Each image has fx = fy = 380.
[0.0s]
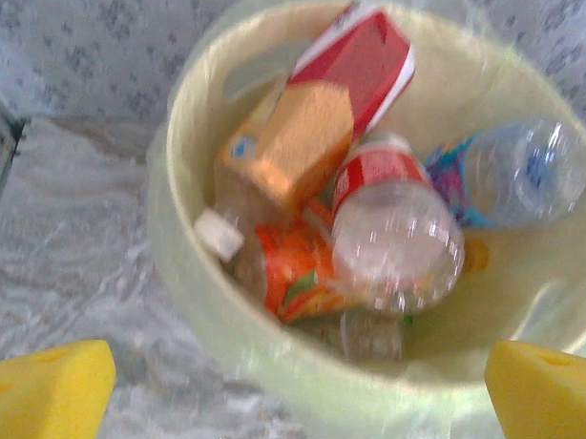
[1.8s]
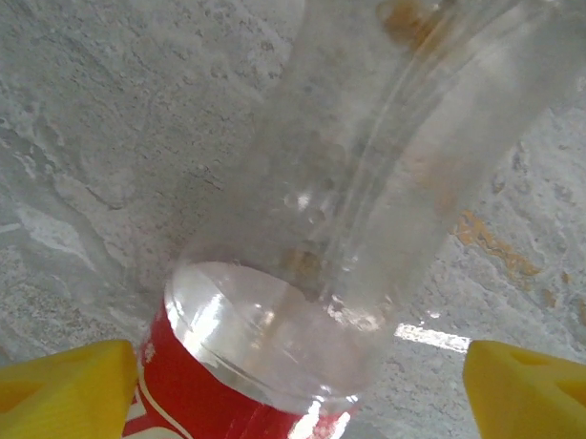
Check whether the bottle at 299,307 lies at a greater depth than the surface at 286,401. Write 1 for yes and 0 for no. 1
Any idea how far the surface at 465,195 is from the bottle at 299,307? 0.070 m
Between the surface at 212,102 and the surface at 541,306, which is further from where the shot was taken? the surface at 541,306
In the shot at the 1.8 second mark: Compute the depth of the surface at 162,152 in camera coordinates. 0.125 m
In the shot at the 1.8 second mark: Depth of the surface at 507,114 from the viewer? 0.121 m
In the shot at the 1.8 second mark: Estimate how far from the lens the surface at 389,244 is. 0.134 m
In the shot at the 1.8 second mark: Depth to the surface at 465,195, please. 0.129 m
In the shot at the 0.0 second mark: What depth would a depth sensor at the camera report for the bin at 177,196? 0.177 m
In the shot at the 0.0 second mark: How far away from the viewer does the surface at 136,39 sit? 0.442 m
